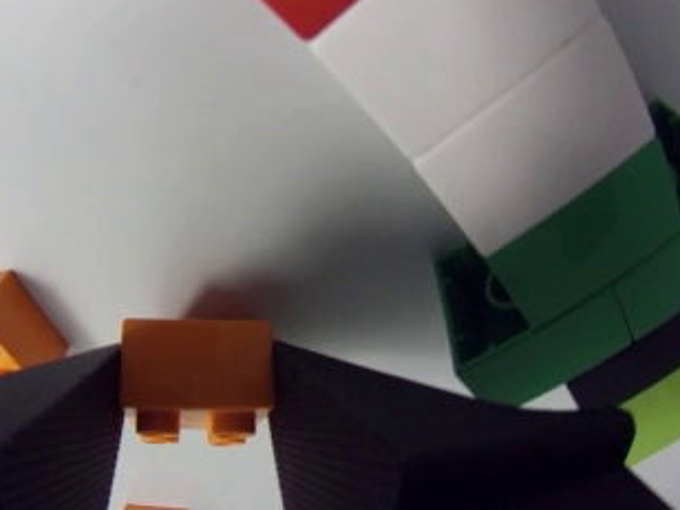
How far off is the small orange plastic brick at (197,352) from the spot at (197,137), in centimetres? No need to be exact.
My estimate is 4cm.
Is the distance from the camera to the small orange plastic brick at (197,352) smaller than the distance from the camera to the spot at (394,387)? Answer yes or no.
No.
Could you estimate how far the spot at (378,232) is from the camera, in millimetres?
The camera is 106mm from the spot at (378,232).
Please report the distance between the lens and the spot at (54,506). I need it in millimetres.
It's 50mm away.
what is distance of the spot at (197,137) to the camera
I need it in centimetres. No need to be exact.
It's about 9cm away.
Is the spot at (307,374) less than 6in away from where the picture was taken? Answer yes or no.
Yes.
